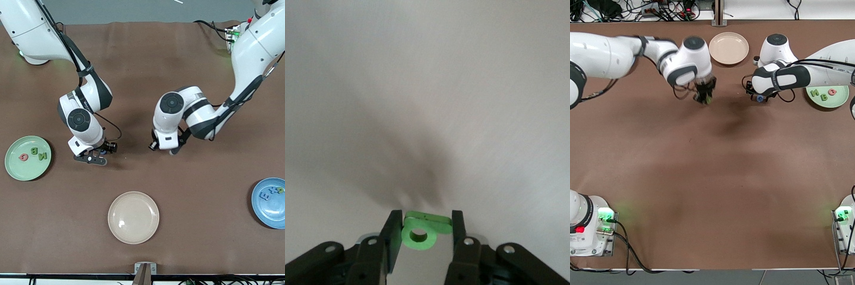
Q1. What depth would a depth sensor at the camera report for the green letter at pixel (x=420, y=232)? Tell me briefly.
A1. Roughly 6.3 inches from the viewpoint.

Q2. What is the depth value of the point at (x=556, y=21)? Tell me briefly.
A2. 6.0 inches or so.

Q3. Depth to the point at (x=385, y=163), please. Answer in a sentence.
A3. The camera is 6.9 inches from the point at (x=385, y=163).

